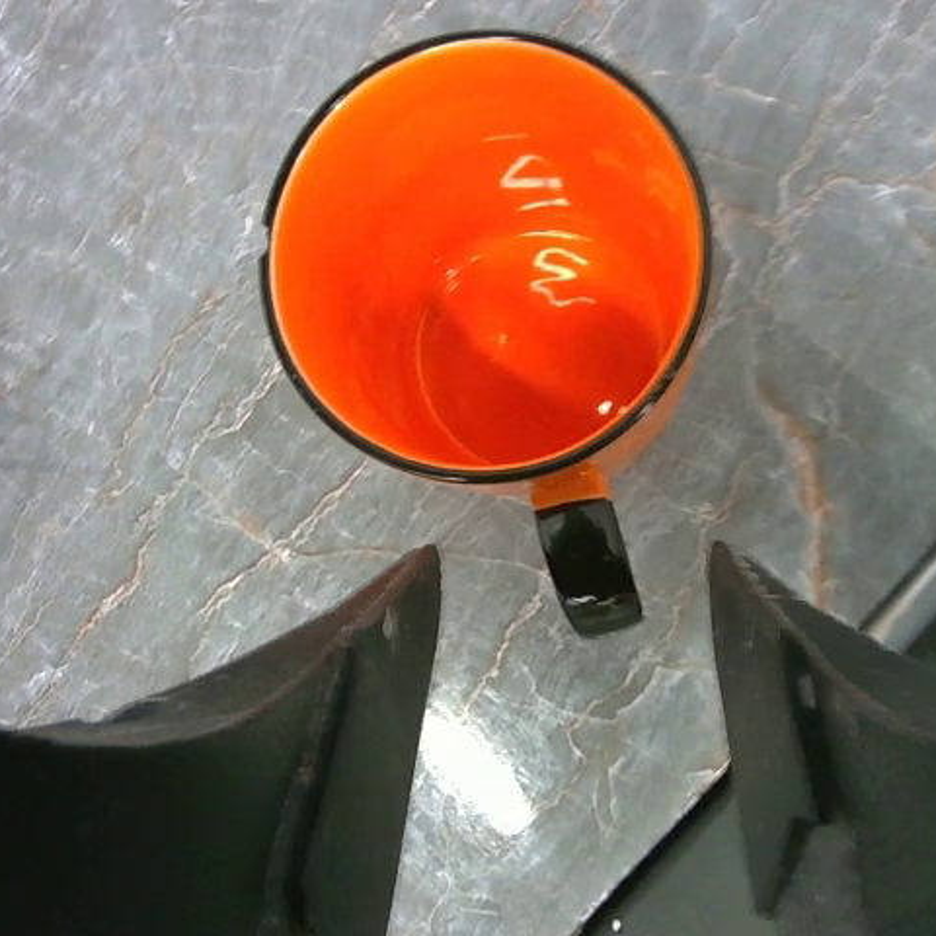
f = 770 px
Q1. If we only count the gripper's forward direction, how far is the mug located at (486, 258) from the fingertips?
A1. 10.5 centimetres

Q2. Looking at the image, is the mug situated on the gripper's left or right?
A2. Left

